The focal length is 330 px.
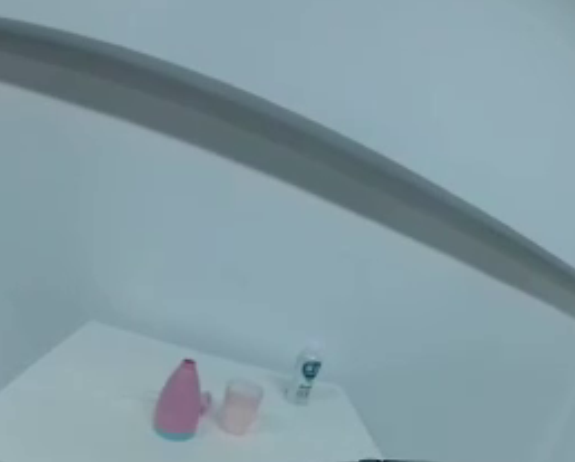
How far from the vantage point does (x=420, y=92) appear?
92.9 cm

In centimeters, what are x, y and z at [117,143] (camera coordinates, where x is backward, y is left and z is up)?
(-102.1, 51.2, 26.6)

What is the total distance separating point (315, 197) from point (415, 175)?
12.33 inches

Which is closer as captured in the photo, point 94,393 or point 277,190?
point 94,393

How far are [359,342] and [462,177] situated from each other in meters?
0.636

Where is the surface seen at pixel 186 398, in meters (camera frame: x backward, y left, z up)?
(-0.574, 0.196, -0.293)

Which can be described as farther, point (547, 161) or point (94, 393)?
point (547, 161)

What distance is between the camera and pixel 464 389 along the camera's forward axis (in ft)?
3.616

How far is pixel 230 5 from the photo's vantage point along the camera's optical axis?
2.912 feet

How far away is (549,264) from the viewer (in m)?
1.132

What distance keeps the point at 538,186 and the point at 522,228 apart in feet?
0.553

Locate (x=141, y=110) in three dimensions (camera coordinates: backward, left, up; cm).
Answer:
(-102.7, 44.2, 36.4)

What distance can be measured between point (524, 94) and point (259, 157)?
0.908 m

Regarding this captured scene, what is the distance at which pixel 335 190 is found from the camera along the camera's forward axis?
1.069m

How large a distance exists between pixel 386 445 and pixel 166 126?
52.59 inches

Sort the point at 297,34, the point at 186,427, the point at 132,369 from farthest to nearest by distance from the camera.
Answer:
the point at 297,34 > the point at 132,369 > the point at 186,427

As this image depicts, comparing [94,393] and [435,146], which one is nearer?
[94,393]

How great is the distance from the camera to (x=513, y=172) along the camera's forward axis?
0.954m

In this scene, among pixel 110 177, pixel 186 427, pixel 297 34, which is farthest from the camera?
pixel 110 177

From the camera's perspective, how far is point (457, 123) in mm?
939

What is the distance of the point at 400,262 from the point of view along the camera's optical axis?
108.4 cm

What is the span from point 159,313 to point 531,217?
1.255m

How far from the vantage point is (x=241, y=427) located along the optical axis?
620mm
